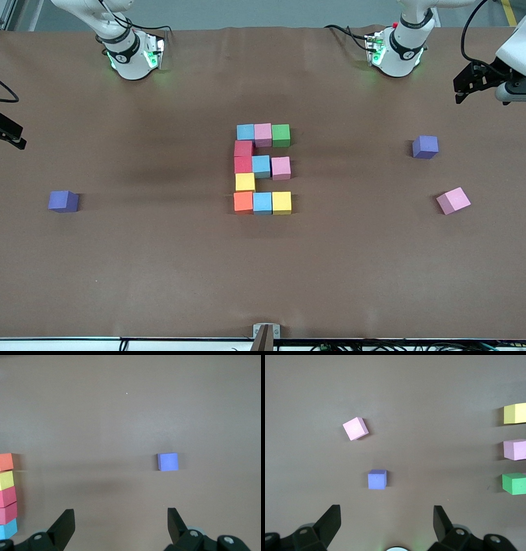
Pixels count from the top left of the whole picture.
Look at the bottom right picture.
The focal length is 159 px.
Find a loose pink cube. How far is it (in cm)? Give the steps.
Position in the image: (355, 428)
Edges: (346, 433), (364, 424)
Apparent size = sqrt((364 - 346)^2 + (433 - 424)^2) = 20 px
Real size ≈ 7.4 cm
Distance from the camera = focal length * real size / apparent size = 159 * 7.4 / 20 = 58.8 cm
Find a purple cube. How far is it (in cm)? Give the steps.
Position in the image: (377, 479)
Edges: (377, 469), (377, 489)
Apparent size = 489 - 469 = 20 px
Real size ≈ 7.8 cm
Distance from the camera = focal length * real size / apparent size = 159 * 7.8 / 20 = 62.0 cm
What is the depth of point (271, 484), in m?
0.682
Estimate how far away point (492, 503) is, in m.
0.624
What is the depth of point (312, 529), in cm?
10.8
